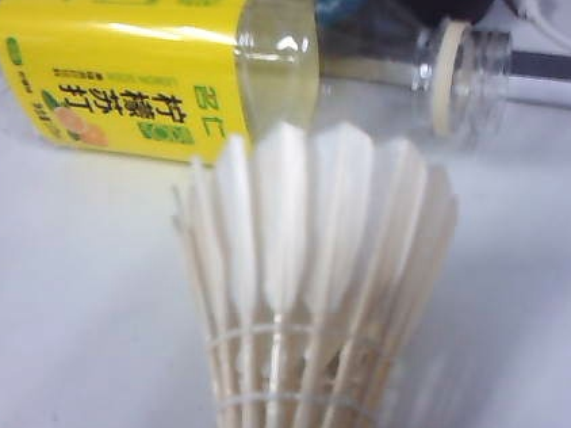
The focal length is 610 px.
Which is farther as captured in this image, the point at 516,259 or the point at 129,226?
the point at 129,226

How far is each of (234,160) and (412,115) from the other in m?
0.072

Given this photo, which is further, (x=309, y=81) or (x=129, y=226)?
(x=129, y=226)

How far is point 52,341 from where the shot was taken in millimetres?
169

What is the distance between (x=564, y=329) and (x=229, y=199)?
0.088 metres

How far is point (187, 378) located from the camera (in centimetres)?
15.4

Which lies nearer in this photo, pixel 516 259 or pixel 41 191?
pixel 516 259

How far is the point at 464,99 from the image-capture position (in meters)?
0.165

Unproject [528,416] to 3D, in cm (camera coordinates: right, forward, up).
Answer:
(5.3, 13.1, -4.4)

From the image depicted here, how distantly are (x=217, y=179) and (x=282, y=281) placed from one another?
0.026 metres

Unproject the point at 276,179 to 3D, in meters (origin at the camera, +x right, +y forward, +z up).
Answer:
(-0.002, 0.115, 0.006)

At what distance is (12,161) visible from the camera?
0.233 m

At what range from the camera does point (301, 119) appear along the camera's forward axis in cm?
17.7

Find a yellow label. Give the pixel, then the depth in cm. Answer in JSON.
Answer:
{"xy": [123, 53], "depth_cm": 17.8}

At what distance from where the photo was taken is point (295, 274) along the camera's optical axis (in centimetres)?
10.8

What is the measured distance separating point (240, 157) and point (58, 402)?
81 millimetres

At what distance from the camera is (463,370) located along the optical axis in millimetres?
142

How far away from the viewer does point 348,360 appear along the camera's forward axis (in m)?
0.107
